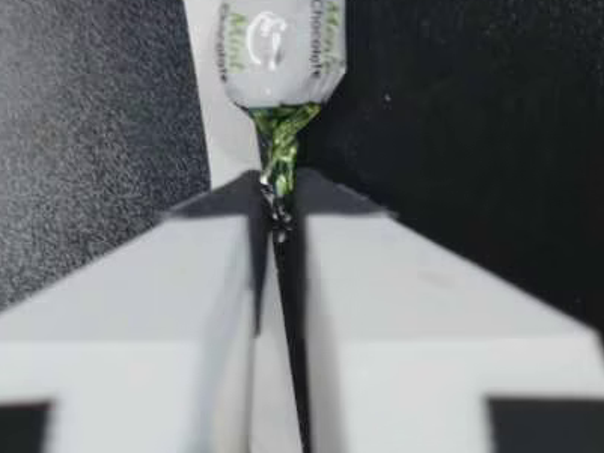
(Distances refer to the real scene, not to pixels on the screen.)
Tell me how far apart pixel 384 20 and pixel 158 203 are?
4.7cm

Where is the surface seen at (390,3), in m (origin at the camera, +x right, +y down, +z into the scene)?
(0.014, -0.036, 0.153)

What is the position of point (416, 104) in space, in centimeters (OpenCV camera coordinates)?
(1.8, -2.0, 15.4)

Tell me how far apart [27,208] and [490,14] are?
0.270 ft

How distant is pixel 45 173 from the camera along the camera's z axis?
0.524 feet

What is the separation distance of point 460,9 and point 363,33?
0.02m

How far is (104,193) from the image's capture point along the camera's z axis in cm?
15.9

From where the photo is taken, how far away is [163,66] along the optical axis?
0.515 ft

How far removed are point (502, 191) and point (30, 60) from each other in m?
0.08

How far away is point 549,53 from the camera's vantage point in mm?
152

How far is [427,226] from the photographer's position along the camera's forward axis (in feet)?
0.51

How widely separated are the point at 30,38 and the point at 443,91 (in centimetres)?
6.9

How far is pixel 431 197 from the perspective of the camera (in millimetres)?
155

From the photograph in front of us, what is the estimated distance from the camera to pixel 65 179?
15.9cm

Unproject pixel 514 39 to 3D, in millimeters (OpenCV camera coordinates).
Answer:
(34, -30, 153)

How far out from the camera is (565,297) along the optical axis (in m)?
0.15

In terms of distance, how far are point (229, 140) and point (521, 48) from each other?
49 mm

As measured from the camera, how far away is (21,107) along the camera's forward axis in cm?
15.9
